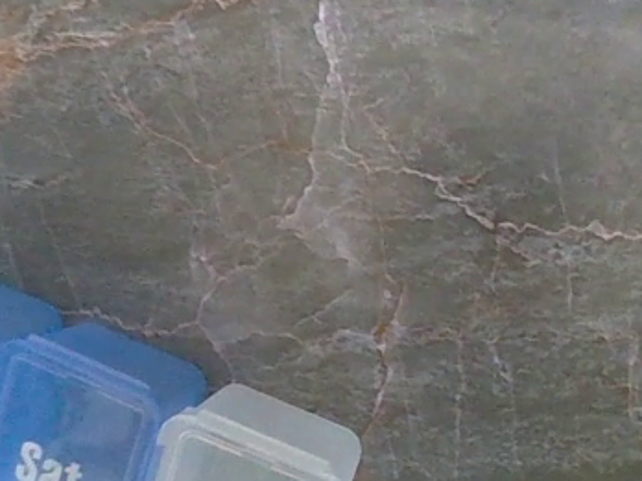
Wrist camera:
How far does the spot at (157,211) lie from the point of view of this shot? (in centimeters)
About 12.5 cm
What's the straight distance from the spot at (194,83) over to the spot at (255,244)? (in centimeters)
About 2.8 cm
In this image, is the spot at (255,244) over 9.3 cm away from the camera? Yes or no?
Yes
